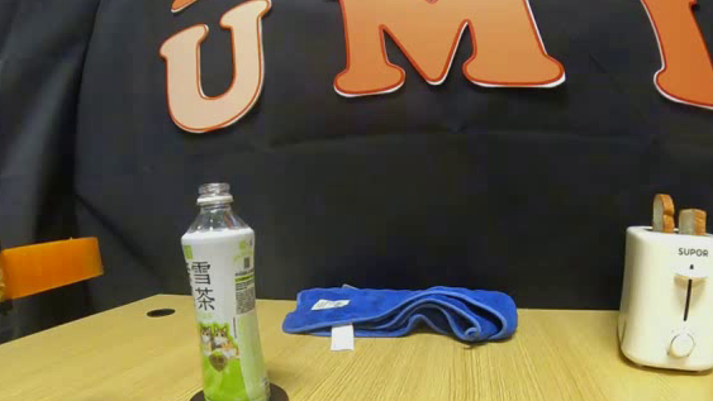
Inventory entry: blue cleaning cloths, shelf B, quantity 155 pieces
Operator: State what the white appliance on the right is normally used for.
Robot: It is normally used for toasting slices of bread.
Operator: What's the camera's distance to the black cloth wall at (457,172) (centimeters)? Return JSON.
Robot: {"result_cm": 60.6}
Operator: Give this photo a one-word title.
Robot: Tabletop
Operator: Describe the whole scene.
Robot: A light wooden table holds an uncapped plastic bottle with a green and white label, a folded blue cloth and a white toaster with bread in its slots. Behind the table hangs a black cloth decorated with large orange and peach letters. An orange object pokes in from the left edge.
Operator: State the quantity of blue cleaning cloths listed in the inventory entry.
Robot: The entry lists 155 pieces.
